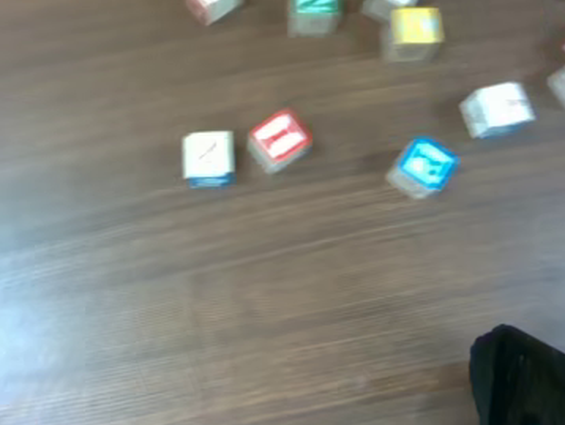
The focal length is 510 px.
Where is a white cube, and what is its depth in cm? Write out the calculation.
Pixel: (209, 157)
Opposite edges: (208, 131), (208, 187)
Span in the image = 187 - 131 = 56 px
Actual span ~ 3.9 cm
Distance = focal length * actual span / span in the image = 510 * 3.9 / 56 = 35.5 cm
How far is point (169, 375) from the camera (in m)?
0.348
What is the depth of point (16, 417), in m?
0.339
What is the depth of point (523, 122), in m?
0.373
